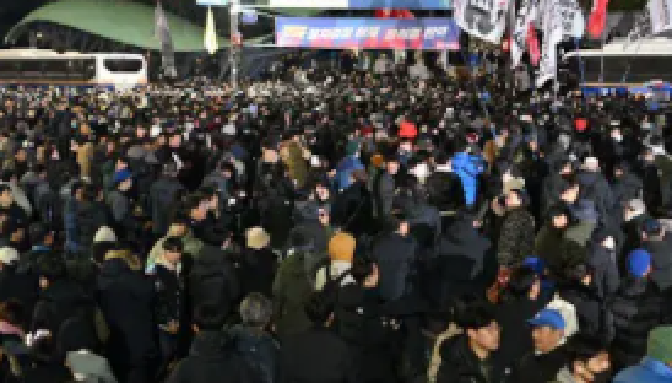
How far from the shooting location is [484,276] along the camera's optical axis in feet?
30.7

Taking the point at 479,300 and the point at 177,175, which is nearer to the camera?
the point at 479,300

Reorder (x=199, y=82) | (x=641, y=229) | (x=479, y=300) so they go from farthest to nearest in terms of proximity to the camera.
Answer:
1. (x=199, y=82)
2. (x=641, y=229)
3. (x=479, y=300)

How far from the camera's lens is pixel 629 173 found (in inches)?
489

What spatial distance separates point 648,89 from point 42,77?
26.1 meters

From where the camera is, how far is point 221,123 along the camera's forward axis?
18.1 m

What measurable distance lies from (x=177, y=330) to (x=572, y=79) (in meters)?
26.5

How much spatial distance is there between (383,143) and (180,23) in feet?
98.0

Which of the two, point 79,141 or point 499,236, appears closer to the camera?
point 499,236

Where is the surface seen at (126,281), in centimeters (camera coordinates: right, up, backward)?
(-155, -66, -753)

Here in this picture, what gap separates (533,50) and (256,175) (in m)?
8.28

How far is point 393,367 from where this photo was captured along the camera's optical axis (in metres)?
8.64

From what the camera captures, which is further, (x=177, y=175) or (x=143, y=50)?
(x=143, y=50)

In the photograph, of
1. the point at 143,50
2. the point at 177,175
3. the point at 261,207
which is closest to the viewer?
the point at 261,207

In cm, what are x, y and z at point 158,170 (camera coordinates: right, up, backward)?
(-239, 29, -1356)

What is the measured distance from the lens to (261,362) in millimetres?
5997

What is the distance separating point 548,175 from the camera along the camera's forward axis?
12.9 metres

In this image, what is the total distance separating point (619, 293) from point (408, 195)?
11.3 feet

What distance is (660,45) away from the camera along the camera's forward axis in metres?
32.1

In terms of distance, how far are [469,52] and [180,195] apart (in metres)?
23.7

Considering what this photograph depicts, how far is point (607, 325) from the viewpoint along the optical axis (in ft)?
24.4

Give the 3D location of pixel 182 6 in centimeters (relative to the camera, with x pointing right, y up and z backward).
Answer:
(-808, 977, -5250)

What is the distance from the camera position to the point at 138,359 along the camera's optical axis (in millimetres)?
7605
